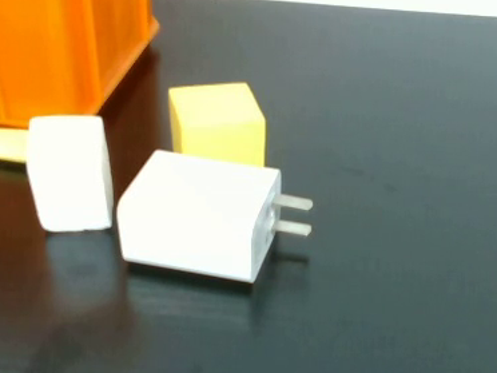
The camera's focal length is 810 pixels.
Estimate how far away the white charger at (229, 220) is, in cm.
39.5
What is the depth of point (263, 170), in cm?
40.3
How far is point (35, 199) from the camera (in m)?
0.401
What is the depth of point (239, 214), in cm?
37.4
